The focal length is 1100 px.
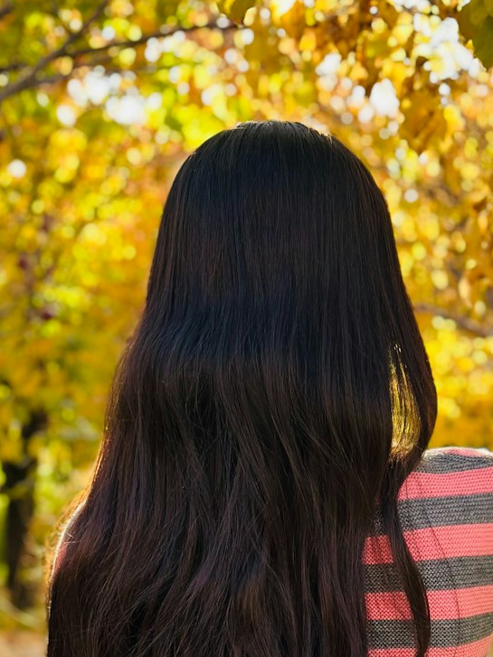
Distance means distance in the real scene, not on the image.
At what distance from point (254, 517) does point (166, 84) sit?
3454mm

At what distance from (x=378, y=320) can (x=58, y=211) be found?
5.99m

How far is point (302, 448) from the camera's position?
1268 millimetres

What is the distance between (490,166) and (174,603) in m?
1.70

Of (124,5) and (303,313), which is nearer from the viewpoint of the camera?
(303,313)

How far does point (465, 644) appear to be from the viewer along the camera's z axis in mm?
1335

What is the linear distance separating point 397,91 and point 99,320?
20.7 feet

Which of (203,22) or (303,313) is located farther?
(203,22)

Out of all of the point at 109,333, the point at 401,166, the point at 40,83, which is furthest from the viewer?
the point at 109,333

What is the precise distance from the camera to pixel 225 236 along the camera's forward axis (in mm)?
1313

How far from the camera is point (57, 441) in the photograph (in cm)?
989

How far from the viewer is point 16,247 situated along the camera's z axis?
695 cm

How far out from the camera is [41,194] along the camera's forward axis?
7223 millimetres

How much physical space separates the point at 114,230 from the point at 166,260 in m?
7.19

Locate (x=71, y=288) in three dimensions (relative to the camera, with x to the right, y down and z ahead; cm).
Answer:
(-136, -31, 872)

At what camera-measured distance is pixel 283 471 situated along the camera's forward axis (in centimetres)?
127

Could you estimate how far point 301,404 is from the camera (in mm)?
1261

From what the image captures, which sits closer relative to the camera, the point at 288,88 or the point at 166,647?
the point at 166,647

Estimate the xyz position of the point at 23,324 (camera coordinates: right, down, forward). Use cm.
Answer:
(-133, -2, 669)

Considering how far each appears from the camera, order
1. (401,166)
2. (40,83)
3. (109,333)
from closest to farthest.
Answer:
(40,83), (401,166), (109,333)

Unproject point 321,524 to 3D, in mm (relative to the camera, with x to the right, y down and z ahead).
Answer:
(87, 228, 1269)

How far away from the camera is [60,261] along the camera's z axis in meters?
7.32

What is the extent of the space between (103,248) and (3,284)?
86 centimetres
